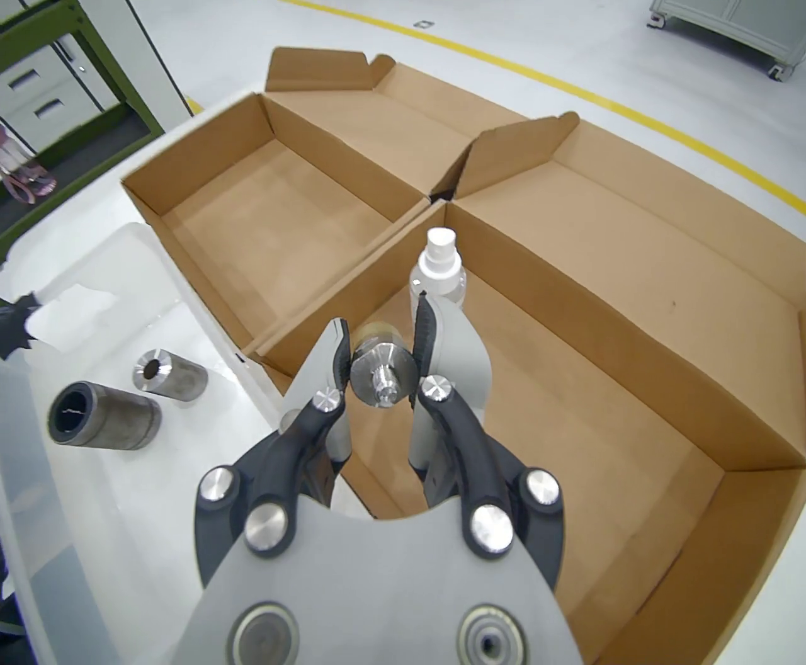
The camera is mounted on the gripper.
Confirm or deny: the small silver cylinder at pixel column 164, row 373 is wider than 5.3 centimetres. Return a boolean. False
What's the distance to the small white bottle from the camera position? Approximately 18.1 centimetres
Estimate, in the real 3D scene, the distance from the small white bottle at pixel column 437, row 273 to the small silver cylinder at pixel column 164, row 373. Approximately 24.4 centimetres
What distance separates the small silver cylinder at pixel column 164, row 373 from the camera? Approximately 25.3 centimetres
